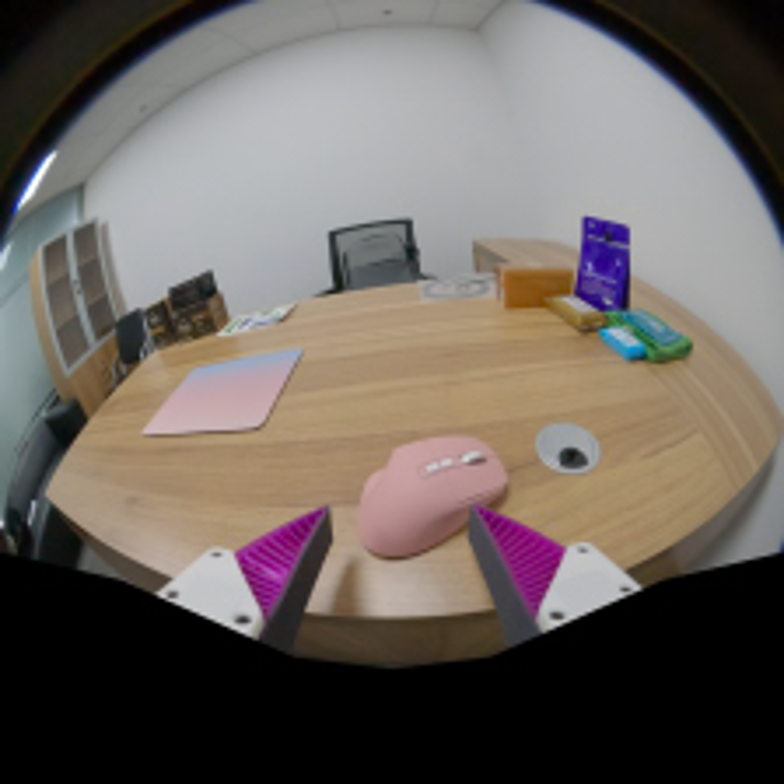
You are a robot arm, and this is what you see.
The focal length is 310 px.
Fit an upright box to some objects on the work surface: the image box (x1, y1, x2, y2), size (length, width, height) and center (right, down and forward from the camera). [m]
1. pink computer mouse: [357, 438, 508, 556]; [0.115, 0.065, 0.044]; [0.030, 0.073, 0.211] m

